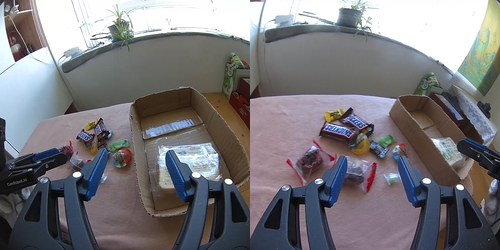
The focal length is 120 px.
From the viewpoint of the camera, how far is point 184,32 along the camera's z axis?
44.3 centimetres

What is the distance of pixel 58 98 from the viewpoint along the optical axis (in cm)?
76.4

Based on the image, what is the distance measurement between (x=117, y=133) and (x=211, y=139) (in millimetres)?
234

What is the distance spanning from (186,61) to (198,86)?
0.204 metres

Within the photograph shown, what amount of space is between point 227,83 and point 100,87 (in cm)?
89.8

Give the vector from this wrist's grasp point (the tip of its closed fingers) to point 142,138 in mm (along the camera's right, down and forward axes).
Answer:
(27, -1, 136)

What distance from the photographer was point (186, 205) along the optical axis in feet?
0.460

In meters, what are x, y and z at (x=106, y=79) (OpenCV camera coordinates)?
(-0.126, -0.301, 0.745)

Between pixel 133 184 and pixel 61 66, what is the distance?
2.921ft

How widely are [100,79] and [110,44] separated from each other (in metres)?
0.250

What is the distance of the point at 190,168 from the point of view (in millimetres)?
150

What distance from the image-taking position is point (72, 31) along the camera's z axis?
0.895 meters

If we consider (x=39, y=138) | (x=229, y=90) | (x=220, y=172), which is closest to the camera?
(x=220, y=172)

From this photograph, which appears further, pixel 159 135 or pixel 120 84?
pixel 120 84

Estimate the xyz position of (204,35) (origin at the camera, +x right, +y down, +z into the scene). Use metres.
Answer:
(0.444, -0.512, 0.414)

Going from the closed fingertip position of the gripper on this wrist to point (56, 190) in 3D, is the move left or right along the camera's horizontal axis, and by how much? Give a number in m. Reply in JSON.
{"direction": "left", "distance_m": 0.060}

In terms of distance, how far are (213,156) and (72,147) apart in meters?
0.357

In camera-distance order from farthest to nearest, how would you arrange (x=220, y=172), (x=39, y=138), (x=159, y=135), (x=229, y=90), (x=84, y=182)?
(x=229, y=90) > (x=39, y=138) > (x=159, y=135) > (x=220, y=172) > (x=84, y=182)

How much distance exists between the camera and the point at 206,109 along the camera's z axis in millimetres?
217

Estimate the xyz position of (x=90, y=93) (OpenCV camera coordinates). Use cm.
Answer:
(-26.1, -23.5, 84.0)

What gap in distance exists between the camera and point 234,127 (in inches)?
16.90

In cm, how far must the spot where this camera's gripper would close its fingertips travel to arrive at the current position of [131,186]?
11.4

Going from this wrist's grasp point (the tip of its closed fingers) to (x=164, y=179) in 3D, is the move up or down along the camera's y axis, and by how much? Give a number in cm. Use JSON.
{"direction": "down", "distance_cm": 5.2}

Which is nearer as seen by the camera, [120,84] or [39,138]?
[39,138]

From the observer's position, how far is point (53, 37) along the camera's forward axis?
601 mm

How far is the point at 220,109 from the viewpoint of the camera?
548 millimetres

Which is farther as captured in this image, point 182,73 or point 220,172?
point 182,73
